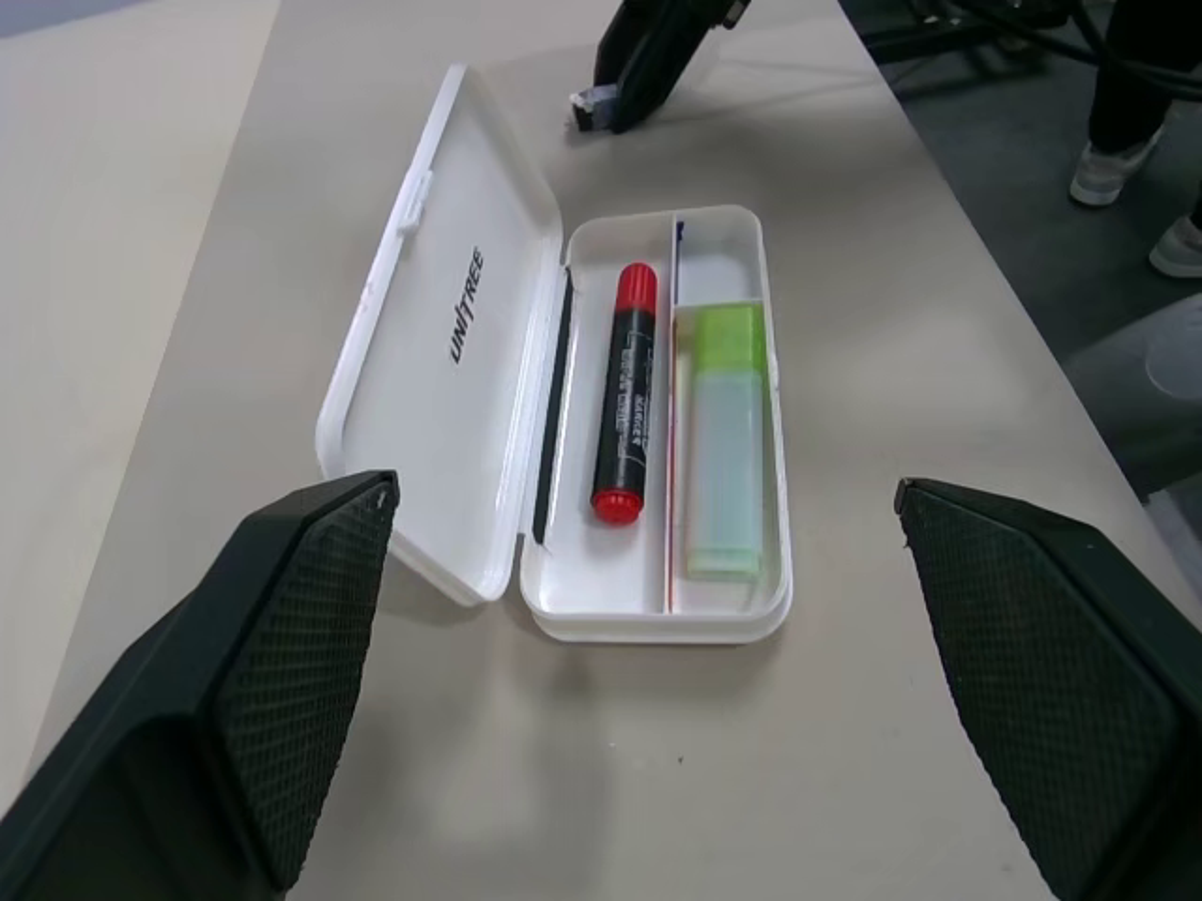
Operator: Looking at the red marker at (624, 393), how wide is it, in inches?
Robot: About 0.7 in across.
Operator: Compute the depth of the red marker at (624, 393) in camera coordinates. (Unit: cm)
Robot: Maybe 27.7 cm.
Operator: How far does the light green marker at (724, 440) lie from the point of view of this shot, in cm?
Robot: Roughly 27.1 cm.
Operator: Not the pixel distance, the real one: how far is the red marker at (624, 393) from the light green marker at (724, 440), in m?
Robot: It's about 0.041 m.
